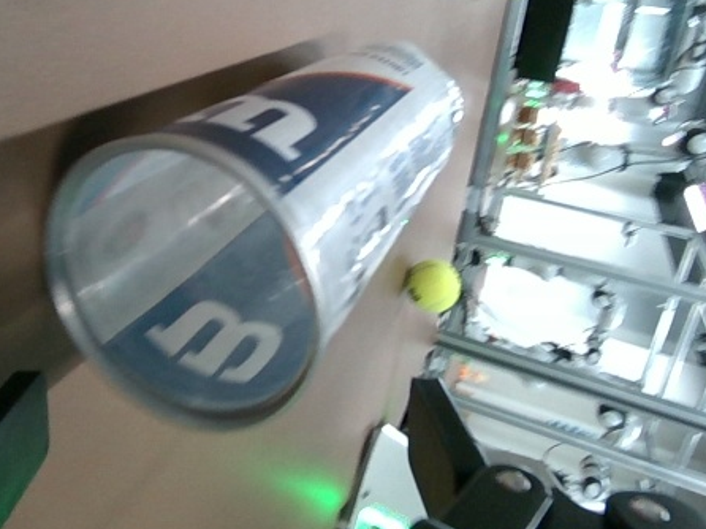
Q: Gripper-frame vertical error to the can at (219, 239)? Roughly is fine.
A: up 4cm
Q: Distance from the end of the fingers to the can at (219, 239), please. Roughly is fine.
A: approx. 5cm
